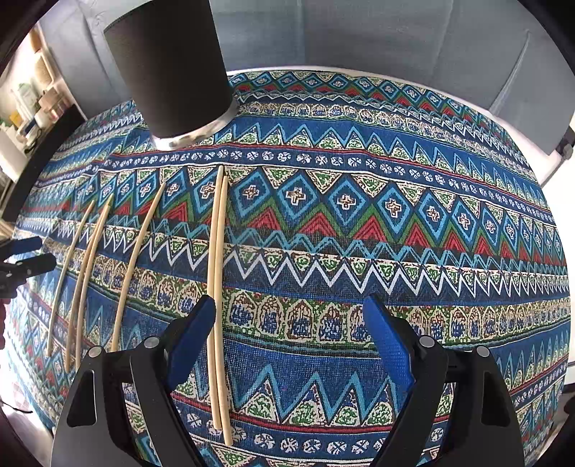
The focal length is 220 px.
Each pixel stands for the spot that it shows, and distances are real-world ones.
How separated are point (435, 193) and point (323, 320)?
0.143m

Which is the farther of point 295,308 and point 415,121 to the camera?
point 415,121

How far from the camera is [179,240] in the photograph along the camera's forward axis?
15.2 cm

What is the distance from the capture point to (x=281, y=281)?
134 millimetres

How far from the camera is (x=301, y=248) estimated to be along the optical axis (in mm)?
143

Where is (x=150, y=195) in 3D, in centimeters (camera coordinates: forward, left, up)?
(17.4, 12.7, 4.1)

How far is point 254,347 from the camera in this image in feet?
0.385

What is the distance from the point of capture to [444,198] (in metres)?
0.154

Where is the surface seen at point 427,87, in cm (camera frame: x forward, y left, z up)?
(23.7, -22.7, 24.6)

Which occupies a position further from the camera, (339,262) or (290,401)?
(339,262)

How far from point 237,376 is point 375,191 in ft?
0.524

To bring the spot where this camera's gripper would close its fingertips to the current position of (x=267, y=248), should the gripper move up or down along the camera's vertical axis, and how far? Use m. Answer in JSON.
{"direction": "up", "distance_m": 0.031}

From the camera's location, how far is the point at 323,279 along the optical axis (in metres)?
0.132

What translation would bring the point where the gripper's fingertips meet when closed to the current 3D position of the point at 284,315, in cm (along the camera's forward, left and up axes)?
(-0.4, 0.3, -0.8)

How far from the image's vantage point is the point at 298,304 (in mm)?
127

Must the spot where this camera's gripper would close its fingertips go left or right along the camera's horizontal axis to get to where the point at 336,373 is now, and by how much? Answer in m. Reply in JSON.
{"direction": "right", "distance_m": 0.027}

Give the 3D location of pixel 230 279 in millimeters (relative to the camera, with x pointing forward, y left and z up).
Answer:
(137, 36, -25)

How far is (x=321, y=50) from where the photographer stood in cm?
23.3

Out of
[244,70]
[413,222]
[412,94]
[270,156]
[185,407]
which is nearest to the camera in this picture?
[185,407]

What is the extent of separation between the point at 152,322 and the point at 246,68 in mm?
370

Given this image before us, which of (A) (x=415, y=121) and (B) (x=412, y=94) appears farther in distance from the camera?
(B) (x=412, y=94)

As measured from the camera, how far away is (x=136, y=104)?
164 millimetres

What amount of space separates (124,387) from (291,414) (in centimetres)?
12.3

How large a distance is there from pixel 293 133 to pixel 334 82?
0.469 ft

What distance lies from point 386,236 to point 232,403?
14.7 centimetres

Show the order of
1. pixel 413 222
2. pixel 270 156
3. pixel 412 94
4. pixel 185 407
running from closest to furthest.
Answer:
pixel 185 407, pixel 413 222, pixel 270 156, pixel 412 94

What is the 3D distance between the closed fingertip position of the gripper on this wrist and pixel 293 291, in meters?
0.006
